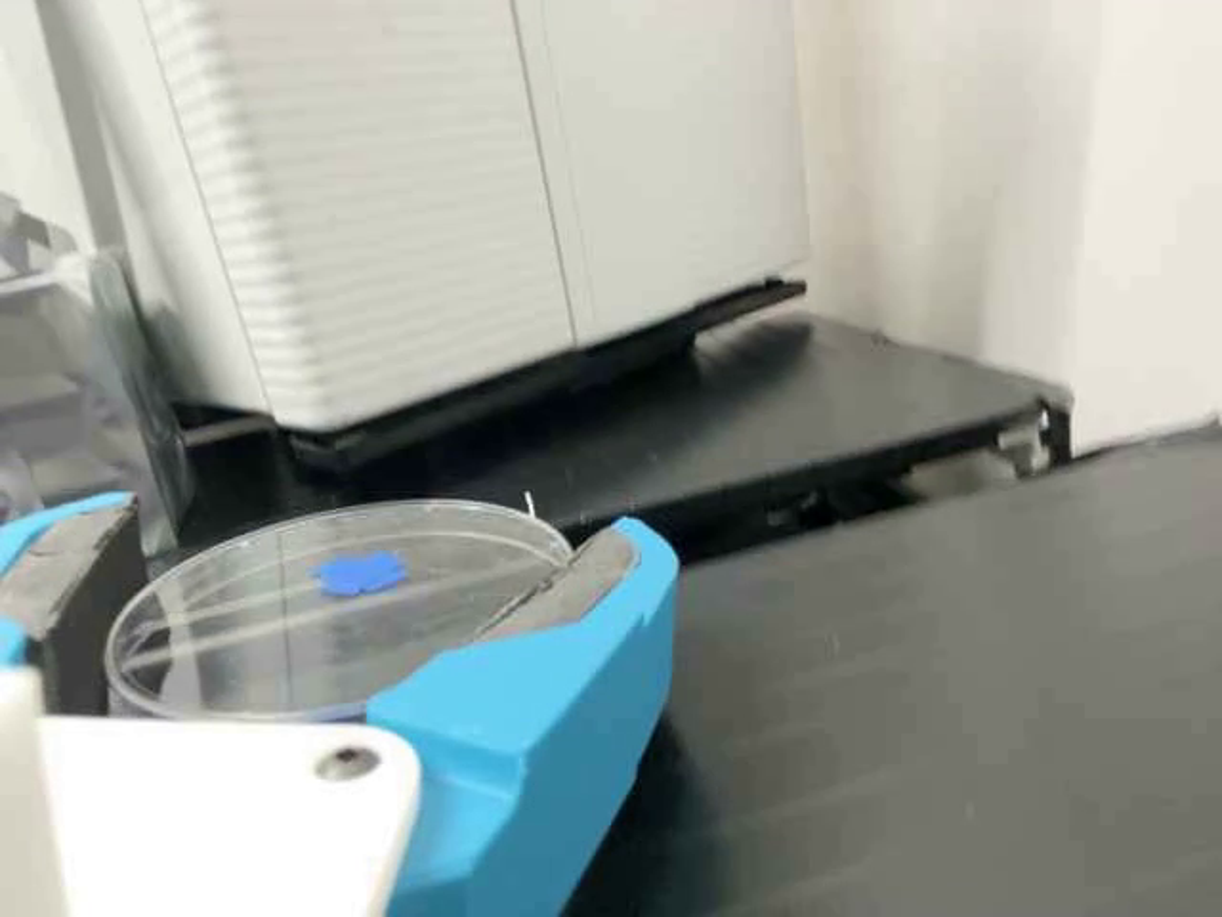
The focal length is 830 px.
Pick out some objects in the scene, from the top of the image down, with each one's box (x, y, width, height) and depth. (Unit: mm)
1. white machine: [53, 0, 755, 432], 309 mm
2. clear plastic container: [0, 193, 193, 363], 319 mm

